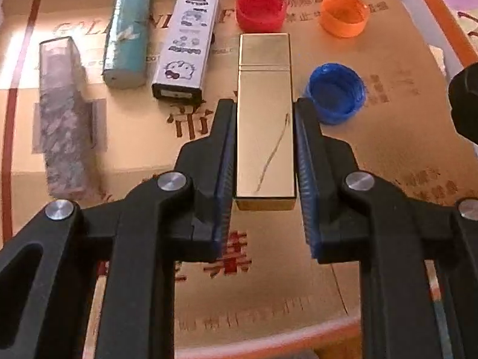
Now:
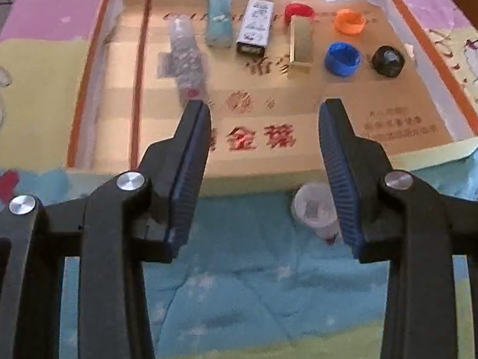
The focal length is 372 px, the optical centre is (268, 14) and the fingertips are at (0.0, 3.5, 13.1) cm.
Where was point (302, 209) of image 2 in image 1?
out of view
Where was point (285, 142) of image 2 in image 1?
[234, 266]
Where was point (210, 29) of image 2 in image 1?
[109, 56]
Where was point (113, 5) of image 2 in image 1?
out of view
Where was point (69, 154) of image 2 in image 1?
out of view
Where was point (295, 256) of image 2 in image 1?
out of view
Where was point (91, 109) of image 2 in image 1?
out of view
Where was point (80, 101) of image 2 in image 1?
out of view
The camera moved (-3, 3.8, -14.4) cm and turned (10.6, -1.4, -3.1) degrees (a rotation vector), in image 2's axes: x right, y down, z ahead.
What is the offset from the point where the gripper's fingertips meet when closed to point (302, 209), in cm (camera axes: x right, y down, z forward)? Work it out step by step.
Match in image 1: out of view, so can't triangulate
Depth ≈ 20.5 cm
Right of the camera ≈ 2.1 cm
Down from the camera ≈ 12.0 cm
From the fingertips = (right, down, depth) − fingertips = (2.1, 12.0, 20.5) − (0.0, 3.5, 13.1) = (2.1, 8.5, 7.4) cm
Between the fingers? no
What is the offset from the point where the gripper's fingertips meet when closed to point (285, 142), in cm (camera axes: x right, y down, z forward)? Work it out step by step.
Match in image 1: (234, 266)
Lens distortion: too large to triangulate
Depth ≈ 25.5 cm
Right of the camera ≈ 1.3 cm
Down from the camera ≈ 9.2 cm
From the fingertips = (right, down, depth) − fingertips = (1.3, 9.2, 25.5) − (0.0, 3.5, 13.1) = (1.3, 5.7, 12.4) cm
Between the fingers? no
